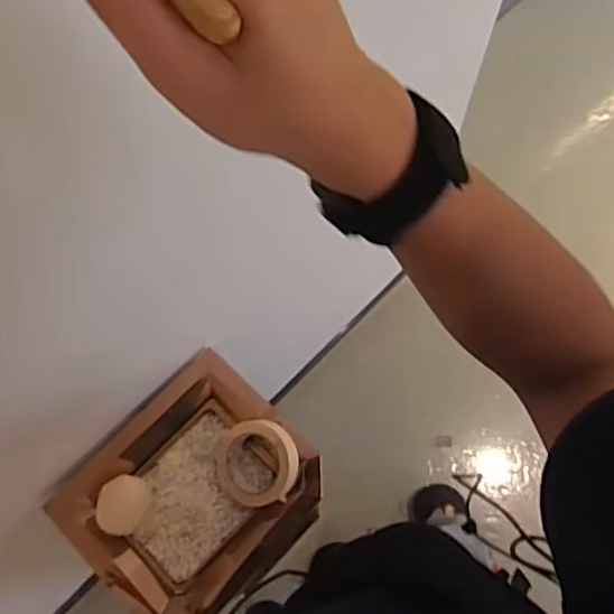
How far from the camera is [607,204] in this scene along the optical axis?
7.155 feet

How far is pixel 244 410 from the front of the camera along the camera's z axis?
3.029 ft

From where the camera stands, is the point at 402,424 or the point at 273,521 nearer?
the point at 273,521

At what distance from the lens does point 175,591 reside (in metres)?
0.854

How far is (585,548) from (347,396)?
1.288 meters

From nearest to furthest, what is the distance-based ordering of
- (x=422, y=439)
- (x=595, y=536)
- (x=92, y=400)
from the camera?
(x=595, y=536), (x=92, y=400), (x=422, y=439)

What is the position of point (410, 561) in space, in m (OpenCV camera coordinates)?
(0.087, 0.214, 0.536)

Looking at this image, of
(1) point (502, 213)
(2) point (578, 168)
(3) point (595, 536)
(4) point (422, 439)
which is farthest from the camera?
(2) point (578, 168)

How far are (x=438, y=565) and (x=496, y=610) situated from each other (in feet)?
0.180

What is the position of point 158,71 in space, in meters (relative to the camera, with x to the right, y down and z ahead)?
(-0.042, -0.067, 0.180)

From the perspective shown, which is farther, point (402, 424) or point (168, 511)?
point (402, 424)

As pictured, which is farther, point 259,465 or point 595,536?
point 259,465

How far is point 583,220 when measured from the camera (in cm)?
213.6

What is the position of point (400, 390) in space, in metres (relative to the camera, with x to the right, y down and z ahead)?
(0.233, 0.207, 1.586)

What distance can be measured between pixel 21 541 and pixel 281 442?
0.570 meters

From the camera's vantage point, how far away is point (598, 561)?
340 millimetres

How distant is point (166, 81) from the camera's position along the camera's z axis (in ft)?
0.595

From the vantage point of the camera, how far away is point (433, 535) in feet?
1.871

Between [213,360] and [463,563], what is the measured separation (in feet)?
1.585

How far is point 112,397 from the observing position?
0.879 meters

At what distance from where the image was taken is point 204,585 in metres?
0.871

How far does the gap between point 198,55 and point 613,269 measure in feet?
7.673

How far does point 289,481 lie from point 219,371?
0.186 metres
